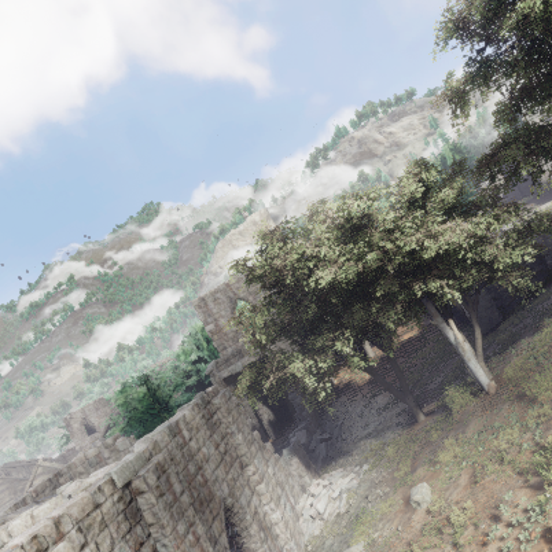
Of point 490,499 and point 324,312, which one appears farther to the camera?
point 324,312

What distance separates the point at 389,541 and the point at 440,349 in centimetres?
1468

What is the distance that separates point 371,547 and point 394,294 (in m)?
7.69

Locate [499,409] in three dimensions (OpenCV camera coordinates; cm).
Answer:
(715, 425, 1333)

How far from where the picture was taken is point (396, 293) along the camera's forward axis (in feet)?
49.8

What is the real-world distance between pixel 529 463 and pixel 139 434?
2649 centimetres

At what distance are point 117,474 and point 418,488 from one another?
8.18 meters

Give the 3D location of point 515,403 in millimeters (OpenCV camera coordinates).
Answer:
(7517, 3951, 12986)

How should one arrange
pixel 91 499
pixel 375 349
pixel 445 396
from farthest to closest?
1. pixel 375 349
2. pixel 445 396
3. pixel 91 499

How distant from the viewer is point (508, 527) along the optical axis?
9042mm

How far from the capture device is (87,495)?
9293 mm

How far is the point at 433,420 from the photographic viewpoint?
16.9 m

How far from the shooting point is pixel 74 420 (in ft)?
232

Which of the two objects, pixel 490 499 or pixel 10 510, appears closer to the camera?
pixel 490 499

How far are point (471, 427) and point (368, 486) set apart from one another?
4.82m

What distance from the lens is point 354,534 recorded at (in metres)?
13.9

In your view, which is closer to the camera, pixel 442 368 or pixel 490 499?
pixel 490 499

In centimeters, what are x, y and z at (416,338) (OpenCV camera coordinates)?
(985, 428, 2938)

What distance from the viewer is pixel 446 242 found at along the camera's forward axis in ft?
41.6

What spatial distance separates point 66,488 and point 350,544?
7993mm

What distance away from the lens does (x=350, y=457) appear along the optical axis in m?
20.3

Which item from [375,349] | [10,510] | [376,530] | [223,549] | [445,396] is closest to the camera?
[223,549]

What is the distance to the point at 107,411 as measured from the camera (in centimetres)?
7098
